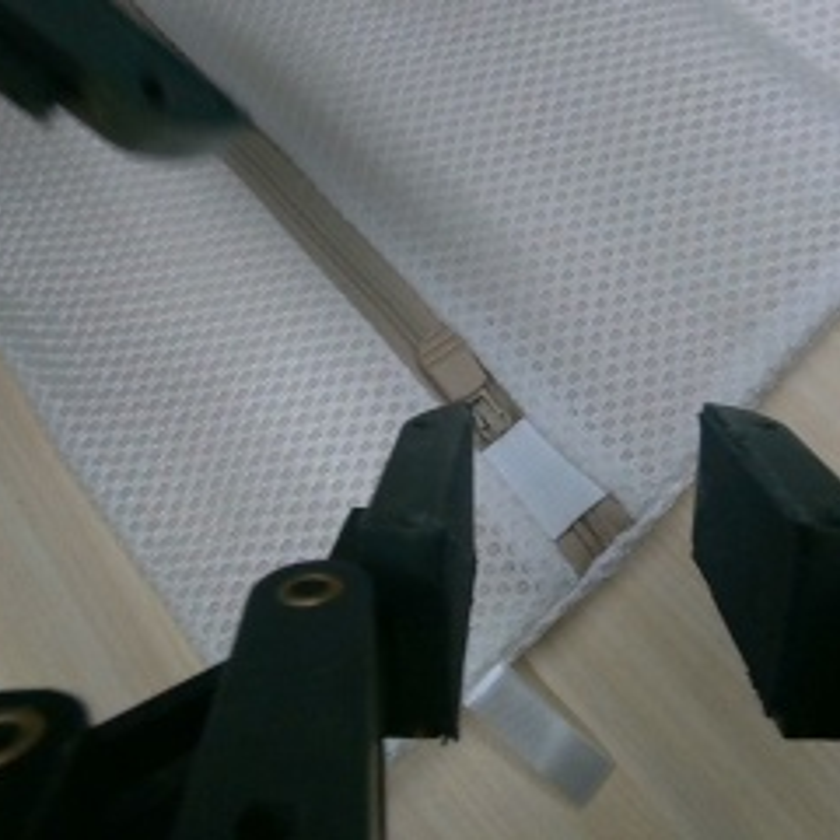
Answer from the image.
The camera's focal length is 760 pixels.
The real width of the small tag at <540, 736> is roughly 0.5 inches.
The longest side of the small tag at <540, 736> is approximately 1.2 inches.
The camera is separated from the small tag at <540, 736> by 5.9 inches.
